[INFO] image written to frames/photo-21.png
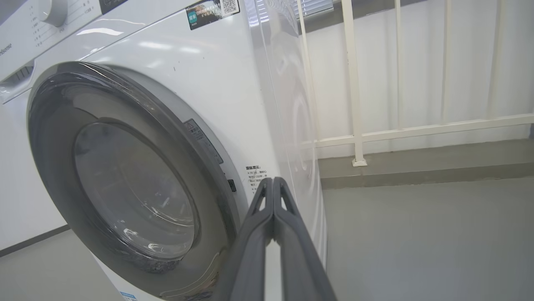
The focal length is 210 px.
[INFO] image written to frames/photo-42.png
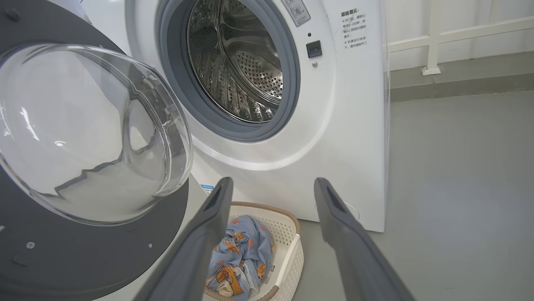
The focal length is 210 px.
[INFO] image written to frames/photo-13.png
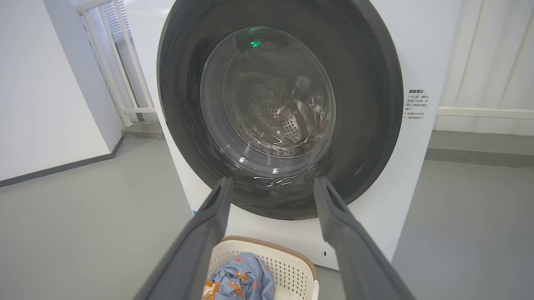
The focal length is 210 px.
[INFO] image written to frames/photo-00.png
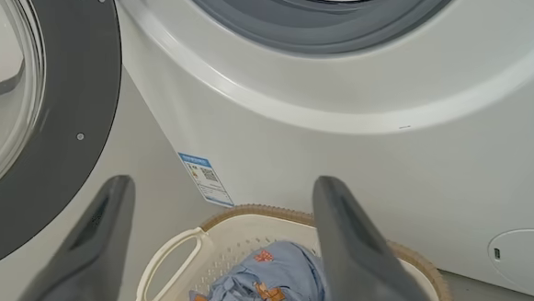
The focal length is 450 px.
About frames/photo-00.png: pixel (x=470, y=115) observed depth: 33.9 centimeters
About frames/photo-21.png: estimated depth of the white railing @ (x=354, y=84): 87.2 centimeters
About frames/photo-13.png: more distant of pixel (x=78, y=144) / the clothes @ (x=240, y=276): pixel (x=78, y=144)
